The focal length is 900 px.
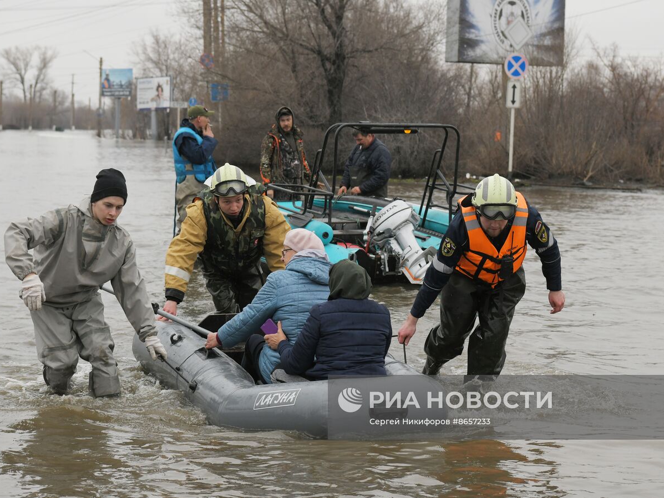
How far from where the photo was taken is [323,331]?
198 inches

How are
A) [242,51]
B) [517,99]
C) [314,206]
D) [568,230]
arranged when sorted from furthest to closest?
[242,51] > [517,99] > [568,230] > [314,206]

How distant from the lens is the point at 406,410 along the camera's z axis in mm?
5084

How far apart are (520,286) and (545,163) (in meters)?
21.4

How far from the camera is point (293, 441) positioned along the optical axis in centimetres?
518

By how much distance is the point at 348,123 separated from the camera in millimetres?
10157

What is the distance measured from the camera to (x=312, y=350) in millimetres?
5144

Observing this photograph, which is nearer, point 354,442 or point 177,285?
point 354,442

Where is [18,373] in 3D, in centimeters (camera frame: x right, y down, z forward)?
(-246, 98, 702)

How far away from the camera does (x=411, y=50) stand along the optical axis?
29.9 meters

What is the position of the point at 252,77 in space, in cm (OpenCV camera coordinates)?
(-260, -562, 2930)

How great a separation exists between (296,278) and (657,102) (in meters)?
26.1

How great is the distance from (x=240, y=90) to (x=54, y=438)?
2526 centimetres

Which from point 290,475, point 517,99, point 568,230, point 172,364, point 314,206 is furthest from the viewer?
point 517,99

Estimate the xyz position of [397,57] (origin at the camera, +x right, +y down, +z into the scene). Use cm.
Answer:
(216, -631, 2957)

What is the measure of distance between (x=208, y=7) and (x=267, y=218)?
27.8 meters

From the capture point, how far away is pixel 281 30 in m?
28.2

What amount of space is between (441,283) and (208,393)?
165cm

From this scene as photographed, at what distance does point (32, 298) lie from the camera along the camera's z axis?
491cm

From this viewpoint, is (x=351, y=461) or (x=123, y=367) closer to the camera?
(x=351, y=461)

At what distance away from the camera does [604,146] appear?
26632mm

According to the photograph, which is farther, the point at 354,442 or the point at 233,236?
the point at 233,236

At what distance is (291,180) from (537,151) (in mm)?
16241
